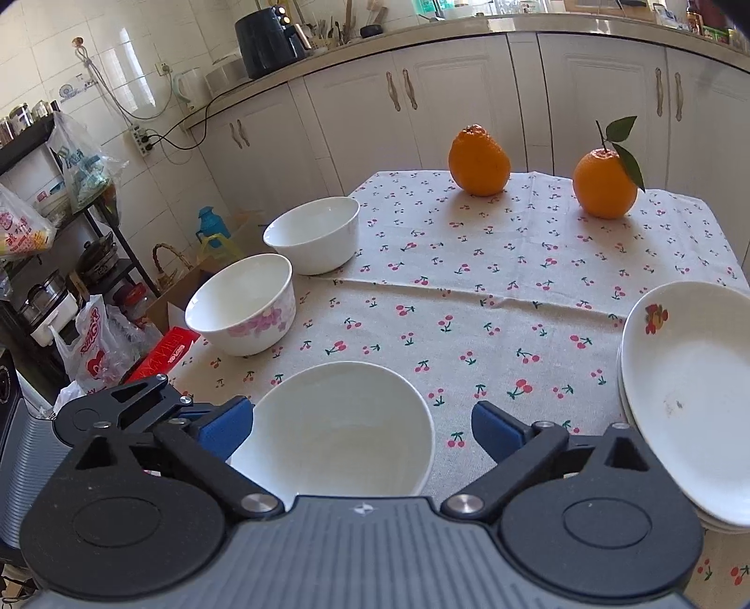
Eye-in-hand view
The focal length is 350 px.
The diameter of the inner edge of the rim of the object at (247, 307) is 104 millimeters.
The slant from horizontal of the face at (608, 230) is 0°.
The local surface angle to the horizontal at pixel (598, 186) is 80°.
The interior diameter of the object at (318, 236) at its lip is 104 millimeters.
